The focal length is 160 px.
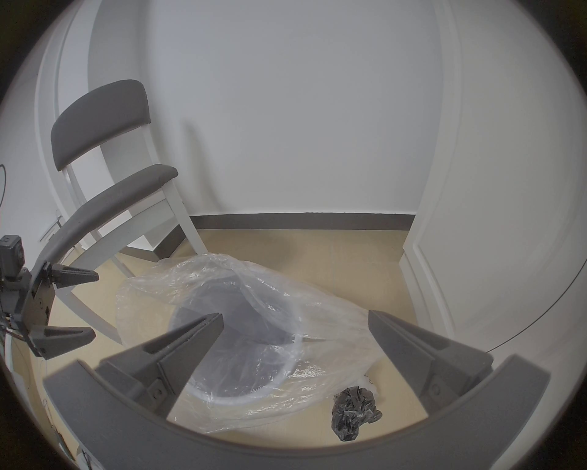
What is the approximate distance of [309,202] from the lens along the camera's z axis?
0.672 meters

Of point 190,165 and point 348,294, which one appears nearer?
point 348,294

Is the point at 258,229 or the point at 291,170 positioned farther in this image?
the point at 258,229

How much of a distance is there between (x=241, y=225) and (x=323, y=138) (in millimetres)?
562

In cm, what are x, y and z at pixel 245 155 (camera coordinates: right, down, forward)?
(-19.1, -31.4, 57.1)

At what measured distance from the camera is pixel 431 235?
1.077 ft

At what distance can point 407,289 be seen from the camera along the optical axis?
17.84 inches

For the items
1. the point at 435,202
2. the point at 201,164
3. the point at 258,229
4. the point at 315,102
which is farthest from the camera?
the point at 258,229

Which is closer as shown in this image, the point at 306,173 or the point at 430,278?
the point at 430,278

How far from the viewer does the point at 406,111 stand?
37.9cm

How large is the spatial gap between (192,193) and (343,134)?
74.6cm

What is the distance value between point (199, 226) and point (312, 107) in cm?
83.2

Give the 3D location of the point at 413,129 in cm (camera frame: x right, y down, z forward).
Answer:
(42.7, -37.3, 41.2)

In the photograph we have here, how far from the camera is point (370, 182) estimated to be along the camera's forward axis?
572mm

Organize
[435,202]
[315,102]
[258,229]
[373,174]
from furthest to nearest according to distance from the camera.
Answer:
[258,229] > [373,174] > [315,102] > [435,202]

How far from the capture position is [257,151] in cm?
55.8

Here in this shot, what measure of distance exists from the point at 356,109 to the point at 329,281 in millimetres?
588

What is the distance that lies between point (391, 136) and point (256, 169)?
53.1 centimetres

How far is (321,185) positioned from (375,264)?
1.226ft

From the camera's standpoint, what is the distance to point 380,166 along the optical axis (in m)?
0.526

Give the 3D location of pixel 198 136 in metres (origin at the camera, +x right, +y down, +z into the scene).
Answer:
(-0.394, -0.407, 0.530)

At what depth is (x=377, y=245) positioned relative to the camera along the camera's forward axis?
2.064ft

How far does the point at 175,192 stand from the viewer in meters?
0.256
